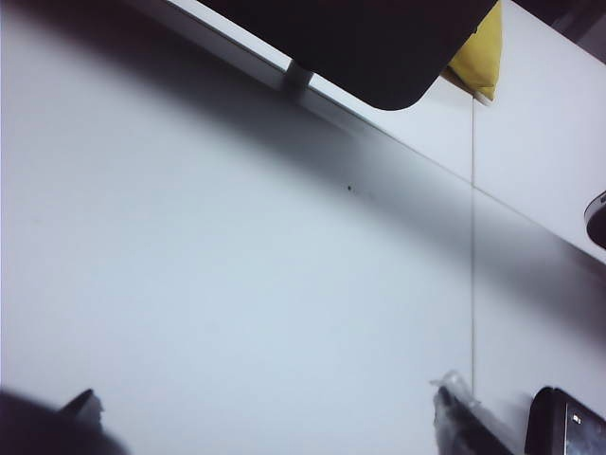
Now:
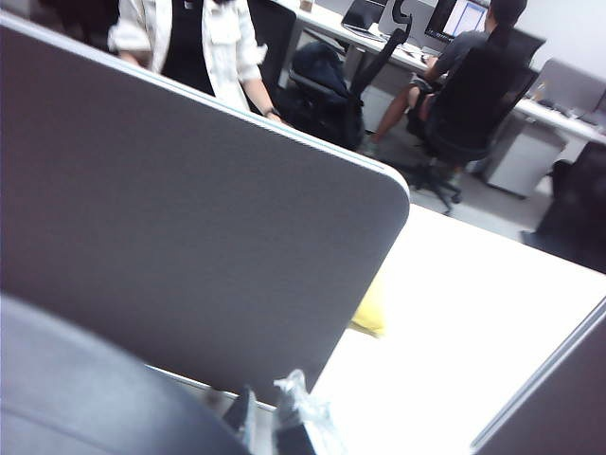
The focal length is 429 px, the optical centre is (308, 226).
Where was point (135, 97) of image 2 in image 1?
out of view
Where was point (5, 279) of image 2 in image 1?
out of view
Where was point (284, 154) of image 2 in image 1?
out of view
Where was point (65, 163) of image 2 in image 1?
out of view
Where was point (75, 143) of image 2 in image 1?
out of view
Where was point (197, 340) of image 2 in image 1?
out of view
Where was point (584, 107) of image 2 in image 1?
out of view
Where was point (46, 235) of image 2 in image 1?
out of view
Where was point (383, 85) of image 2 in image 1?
out of view
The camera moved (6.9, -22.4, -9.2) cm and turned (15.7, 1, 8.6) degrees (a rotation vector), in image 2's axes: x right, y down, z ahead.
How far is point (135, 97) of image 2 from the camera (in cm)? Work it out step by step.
Match in image 1: out of view, so can't triangulate
Depth ≈ 32.0 cm
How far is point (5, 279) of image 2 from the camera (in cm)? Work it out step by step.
Match in image 1: out of view, so can't triangulate
Depth ≈ 43.8 cm
